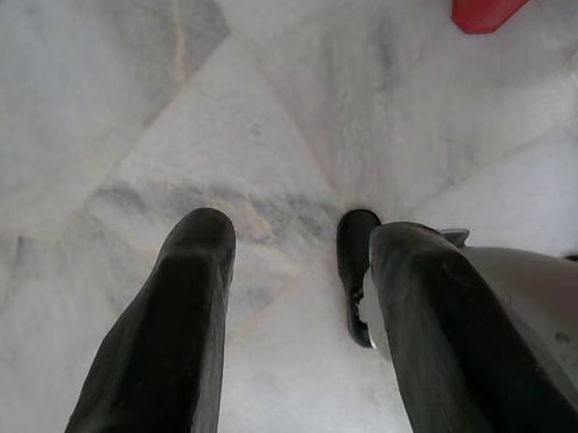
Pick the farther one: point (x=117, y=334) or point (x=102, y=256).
point (x=102, y=256)
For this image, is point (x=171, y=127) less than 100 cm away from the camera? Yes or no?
yes
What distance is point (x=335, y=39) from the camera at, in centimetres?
61.5
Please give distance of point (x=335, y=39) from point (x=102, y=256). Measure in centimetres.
46.4
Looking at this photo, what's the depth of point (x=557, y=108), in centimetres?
60.8
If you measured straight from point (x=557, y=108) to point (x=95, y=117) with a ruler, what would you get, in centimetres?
65.8
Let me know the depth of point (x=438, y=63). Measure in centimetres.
61.2
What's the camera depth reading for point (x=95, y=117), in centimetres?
62.6
